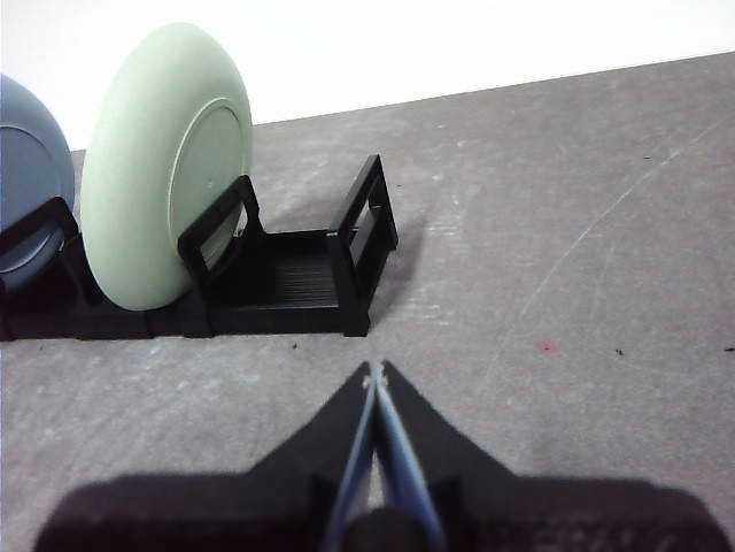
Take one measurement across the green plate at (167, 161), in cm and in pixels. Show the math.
Real size ~ 17.1 cm
Edges: (98, 282), (223, 48)
Apparent size = sqrt((223 - 98)**2 + (282 - 48)**2) = 265 px
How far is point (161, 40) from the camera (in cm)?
29.3
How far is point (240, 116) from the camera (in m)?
0.378
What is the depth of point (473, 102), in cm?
68.4
